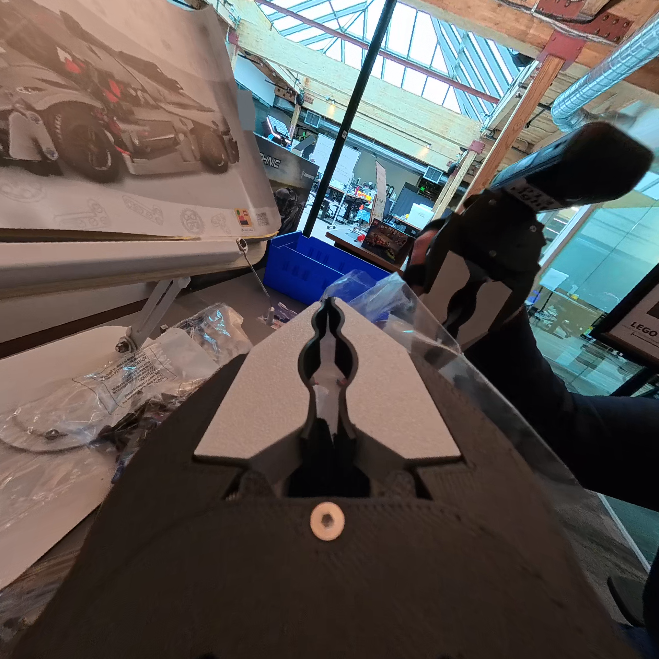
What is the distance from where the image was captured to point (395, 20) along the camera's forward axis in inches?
182.41

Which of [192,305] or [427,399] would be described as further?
[192,305]

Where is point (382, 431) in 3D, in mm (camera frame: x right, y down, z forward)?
(13, 26, 69)

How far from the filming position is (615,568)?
131.3 cm

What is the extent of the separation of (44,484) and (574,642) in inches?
11.19

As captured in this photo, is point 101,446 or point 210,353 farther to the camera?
point 210,353

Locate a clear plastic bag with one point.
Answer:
(420, 321)

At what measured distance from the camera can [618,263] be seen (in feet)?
10.223

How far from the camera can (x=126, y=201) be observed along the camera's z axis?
160mm

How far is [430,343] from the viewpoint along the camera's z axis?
14.9cm

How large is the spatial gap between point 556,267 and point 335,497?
15.373ft

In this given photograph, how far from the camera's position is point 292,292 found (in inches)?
23.83

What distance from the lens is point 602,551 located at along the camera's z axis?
4.513 ft

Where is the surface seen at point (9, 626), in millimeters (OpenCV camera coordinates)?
(-159, 147, 137)

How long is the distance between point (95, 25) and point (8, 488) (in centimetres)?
29.6

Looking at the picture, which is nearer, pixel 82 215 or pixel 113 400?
pixel 82 215

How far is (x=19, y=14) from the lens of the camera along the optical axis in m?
0.130

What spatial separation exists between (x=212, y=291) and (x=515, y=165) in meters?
0.464
